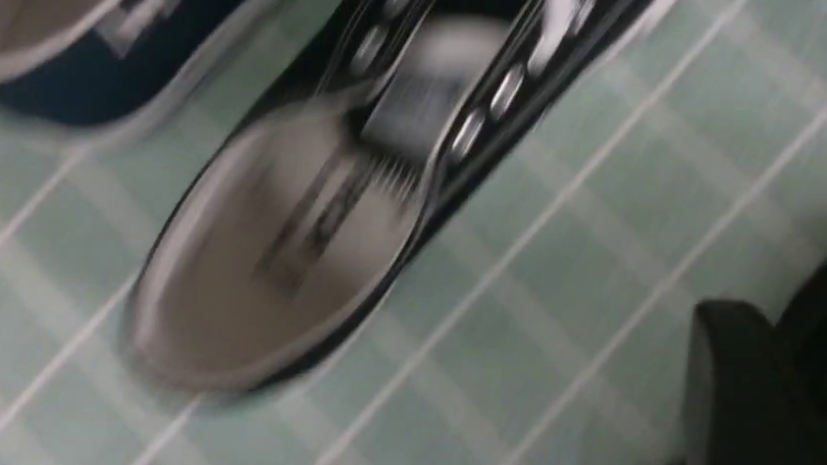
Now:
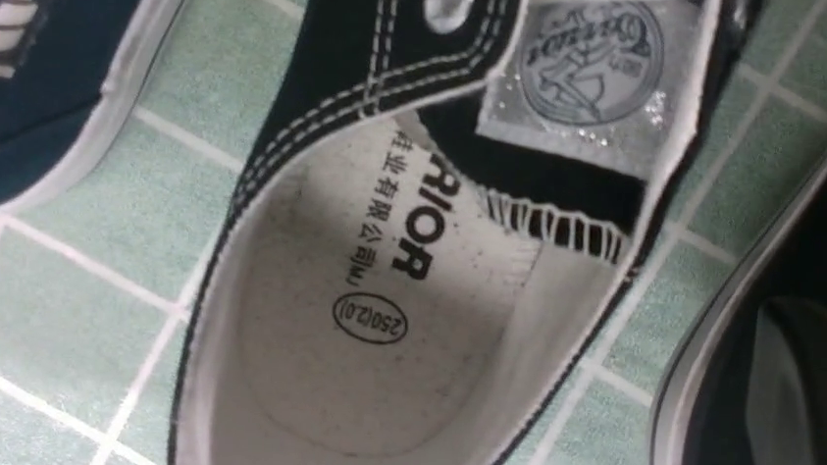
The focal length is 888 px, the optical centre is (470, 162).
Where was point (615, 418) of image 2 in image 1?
[428, 389]
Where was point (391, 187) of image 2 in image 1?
[321, 190]
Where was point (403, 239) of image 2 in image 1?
[319, 225]
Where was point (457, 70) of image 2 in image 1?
[354, 90]
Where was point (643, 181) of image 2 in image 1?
[430, 165]
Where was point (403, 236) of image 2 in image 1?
[320, 223]
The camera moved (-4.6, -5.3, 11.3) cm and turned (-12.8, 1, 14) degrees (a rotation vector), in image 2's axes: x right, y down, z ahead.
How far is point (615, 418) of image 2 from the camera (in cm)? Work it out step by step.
Same point in image 1: (428, 389)
Lens distortion: small
Corrected for the turn = (428, 389) rotated by (12.8, -1, -14) degrees = (445, 193)
Disparity in y = 193 - 418 = -225 px
Pixels from centre = 193 - 162 = 31 px
Depth = (focal length · move down - pixels from centre · move ahead) / disparity = (888 · (-5.3) - 31 · 11.3) / (-225) = (-4706.4 - 350.3) / (-225) = -5056.7 / (-225) = 22.5 cm
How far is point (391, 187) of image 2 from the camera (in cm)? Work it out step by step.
Same point in image 1: (321, 190)
Lens distortion: small
Corrected for the turn = (321, 190) rotated by (12.8, -1, -14) degrees = (290, 29)
Disparity in y = 29 - 187 = -158 px
Pixels from centre = 29 - 162 = -133 px
Depth = (focal length · move down - pixels from centre · move ahead) / disparity = (888 · (-5.3) - (-133) · 11.3) / (-158) = (-4706.4 - (-1502.9)) / (-158) = -3203.5 / (-158) = 20.3 cm
